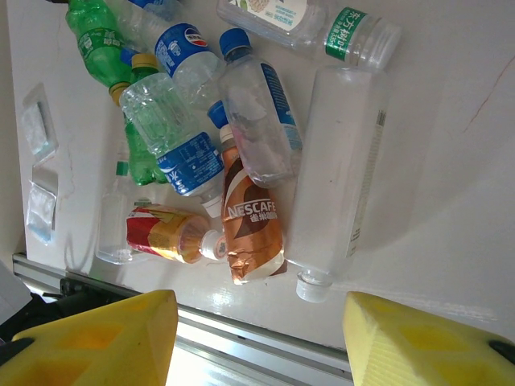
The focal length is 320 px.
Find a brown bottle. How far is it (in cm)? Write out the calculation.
Position in the image: (249, 213)
Edges: (222, 206), (272, 198)
Span in pixels = sqrt((272 - 222)^2 + (206 - 198)^2) = 51 px
True span ≈ 5.1 cm
Distance = focal length * true span / span in pixels = 320 * 5.1 / 51 = 32.0 cm
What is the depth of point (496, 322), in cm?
25.1
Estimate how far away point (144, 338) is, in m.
0.070
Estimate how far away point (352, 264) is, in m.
0.307
